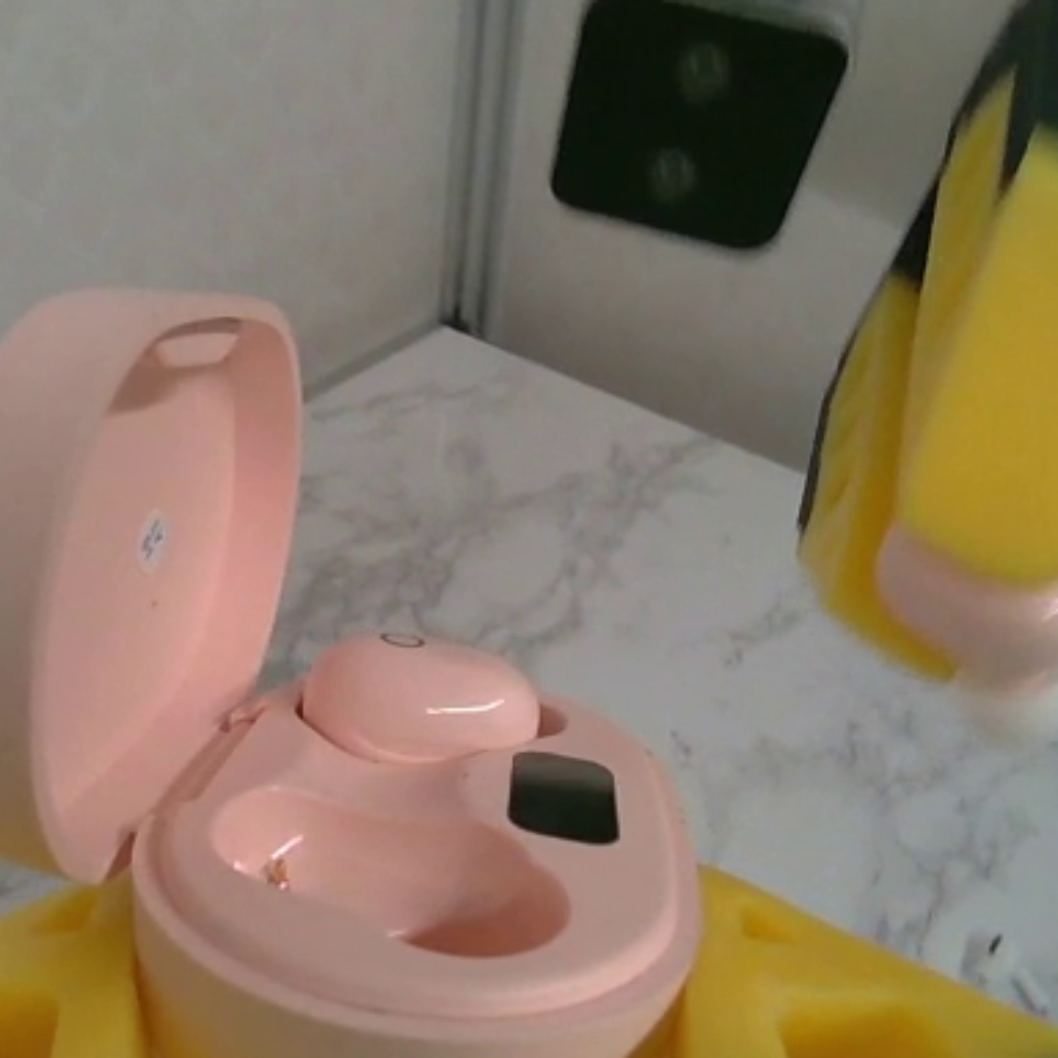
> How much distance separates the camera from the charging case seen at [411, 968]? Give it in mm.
Close to 59 mm.
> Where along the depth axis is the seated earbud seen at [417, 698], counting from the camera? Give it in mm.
89 mm from the camera.
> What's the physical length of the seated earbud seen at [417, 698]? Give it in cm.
Probably 2 cm.
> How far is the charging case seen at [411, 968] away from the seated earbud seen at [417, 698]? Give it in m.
Around 0.03 m.
